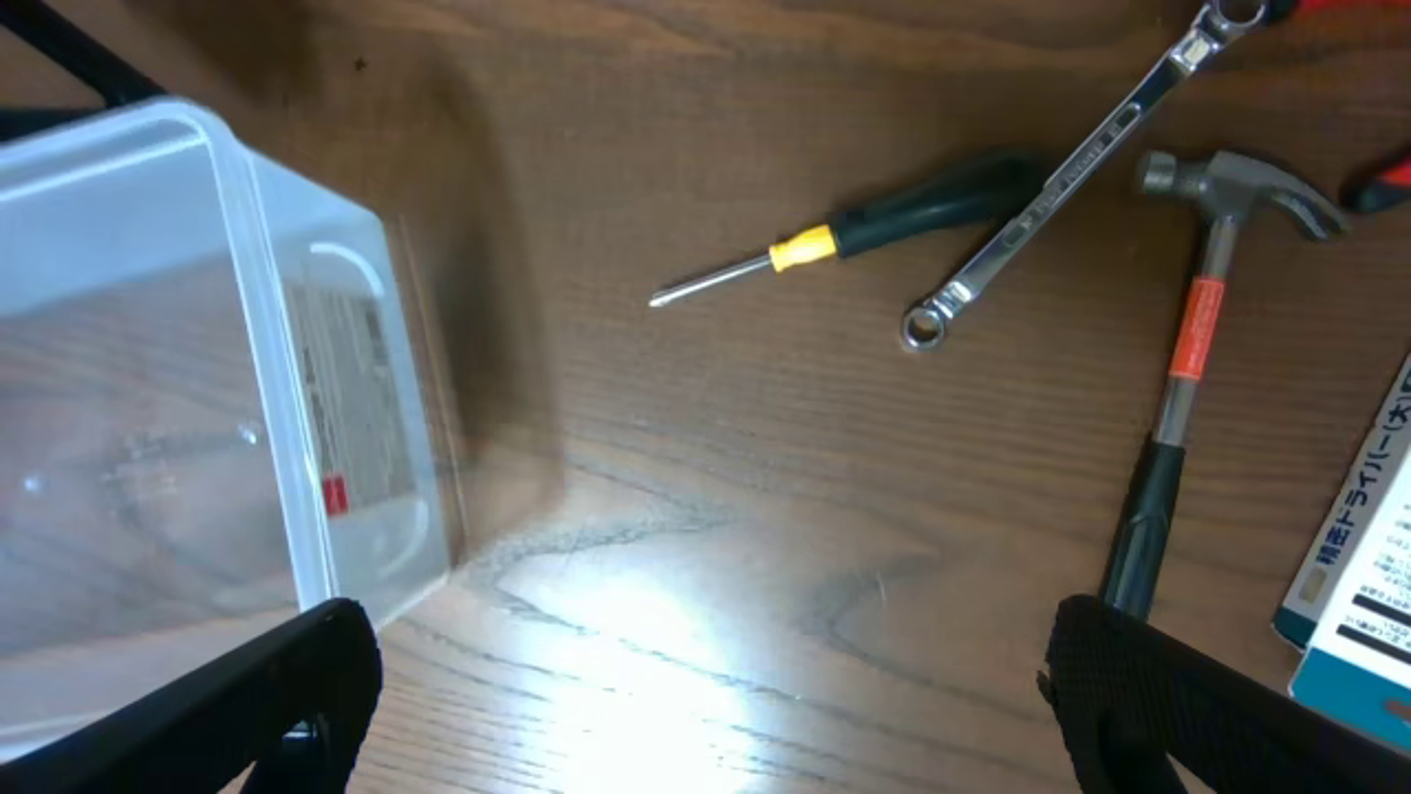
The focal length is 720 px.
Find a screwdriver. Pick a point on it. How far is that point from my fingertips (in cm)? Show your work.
Where the fingertips would meet: pixel (697, 656), depth ≈ 9.5 cm
Screwdriver: pixel (986, 186), depth ≈ 25.1 cm
Ahead = object depth − fingertip depth = 25.1 − 9.5 = 15.6 cm
Right of the fingertips ≈ 10.2 cm
Down from the fingertips ≈ -10.8 cm
Straight-line distance = √(ahead² + right² + down²) = √(15.6² + 10.2² + (-10.8)²) = 21.5 cm
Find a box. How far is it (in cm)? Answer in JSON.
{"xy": [1359, 499], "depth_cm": 23.7}
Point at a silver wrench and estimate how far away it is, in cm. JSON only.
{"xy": [1213, 34], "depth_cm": 24.4}
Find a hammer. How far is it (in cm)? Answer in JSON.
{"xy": [1231, 184], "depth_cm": 24.3}
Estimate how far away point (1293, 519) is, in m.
0.249
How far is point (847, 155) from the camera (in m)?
0.273
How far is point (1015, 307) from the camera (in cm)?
26.4
